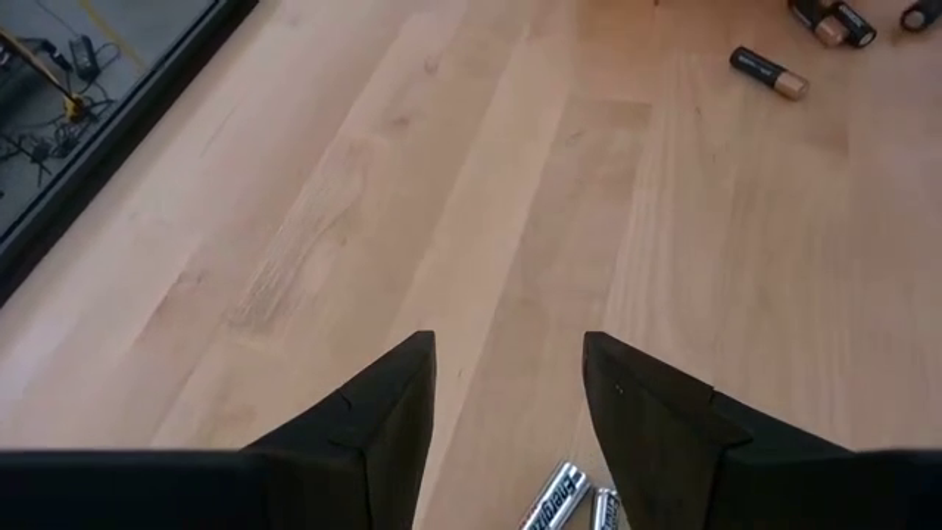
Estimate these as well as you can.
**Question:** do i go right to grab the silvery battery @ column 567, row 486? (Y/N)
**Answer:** Y.

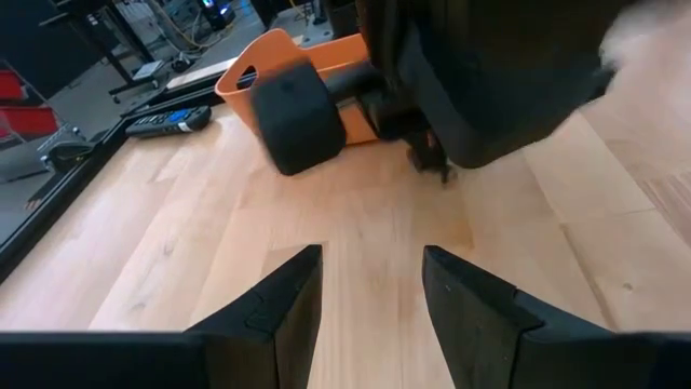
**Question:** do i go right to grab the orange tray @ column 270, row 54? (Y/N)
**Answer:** N.

